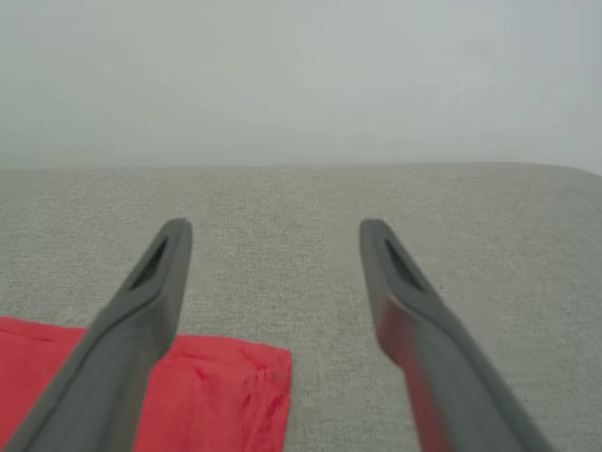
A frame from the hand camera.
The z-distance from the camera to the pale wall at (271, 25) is 20 inches.
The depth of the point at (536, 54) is 21 inches.
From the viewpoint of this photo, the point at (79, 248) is 13 inches away.
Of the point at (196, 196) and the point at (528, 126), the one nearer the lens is the point at (196, 196).
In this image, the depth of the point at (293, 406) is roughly 9 inches.
